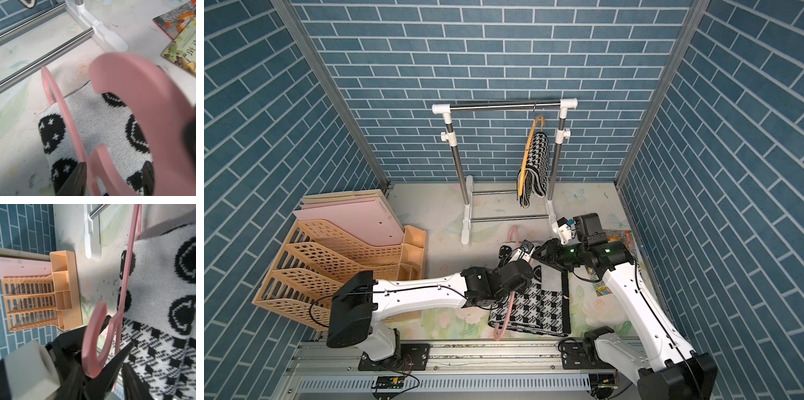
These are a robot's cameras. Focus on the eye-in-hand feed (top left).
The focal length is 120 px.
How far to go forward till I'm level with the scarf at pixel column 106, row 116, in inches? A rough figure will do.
4
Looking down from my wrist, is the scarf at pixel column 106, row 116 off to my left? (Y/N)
Y
